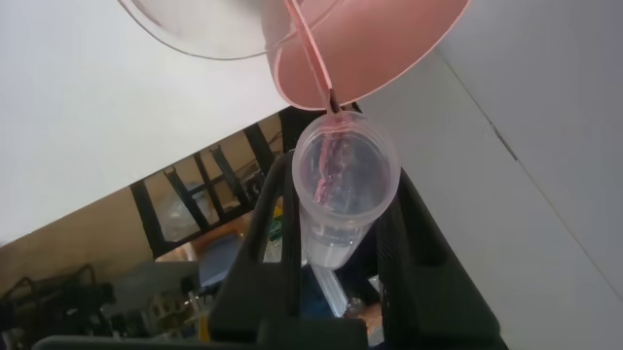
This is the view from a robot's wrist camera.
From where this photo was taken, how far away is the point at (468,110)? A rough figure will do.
~393 millimeters
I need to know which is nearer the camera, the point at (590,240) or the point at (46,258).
the point at (590,240)
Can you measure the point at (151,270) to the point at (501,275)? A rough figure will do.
~3215 millimeters
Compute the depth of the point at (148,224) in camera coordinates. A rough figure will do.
~828 millimeters
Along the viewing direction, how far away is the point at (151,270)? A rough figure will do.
~2990 millimeters
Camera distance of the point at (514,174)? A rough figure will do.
~369 millimeters
